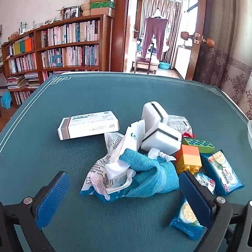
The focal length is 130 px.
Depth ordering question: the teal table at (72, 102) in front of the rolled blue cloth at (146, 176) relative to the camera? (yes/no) no
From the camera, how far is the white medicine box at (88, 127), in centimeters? roughly 21.6 cm
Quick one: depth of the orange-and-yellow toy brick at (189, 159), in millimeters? roughly 179 mm
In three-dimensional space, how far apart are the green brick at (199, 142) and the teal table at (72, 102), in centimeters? roughly 31.1 cm
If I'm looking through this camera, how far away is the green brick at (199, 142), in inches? roughly 8.8 in
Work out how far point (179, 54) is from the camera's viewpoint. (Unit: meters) roughly 3.392 m
